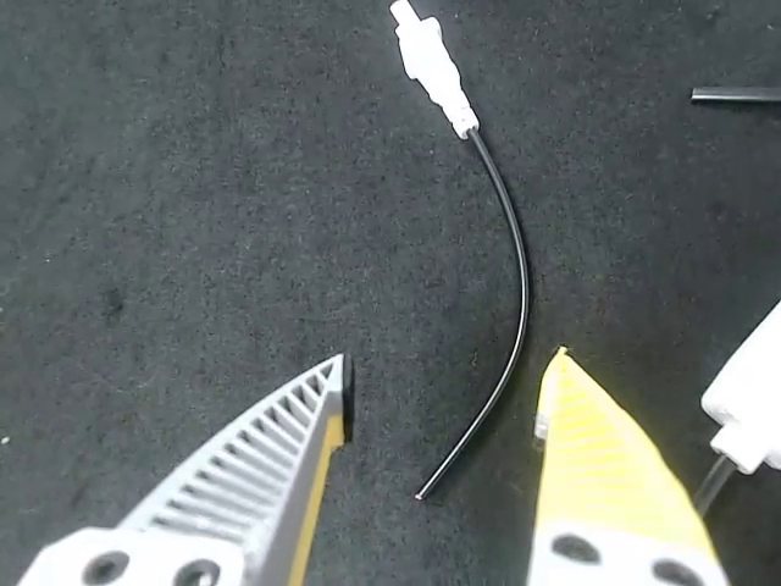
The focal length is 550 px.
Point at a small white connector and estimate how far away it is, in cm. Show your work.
Position in the image: (427, 60)
Edge pixels: (410, 78), (452, 61)
Span in the image = sqrt((452 - 410)^2 + (78 - 61)^2) = 45 px
Physical span ≈ 1.6 cm
Depth = focal length * physical span / span in the image = 550 * 1.6 / 45 = 19.6 cm
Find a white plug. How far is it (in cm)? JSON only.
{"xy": [741, 397], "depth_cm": 14.9}
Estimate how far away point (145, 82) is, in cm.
21.7
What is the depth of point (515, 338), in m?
0.17
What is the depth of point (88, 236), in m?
0.20
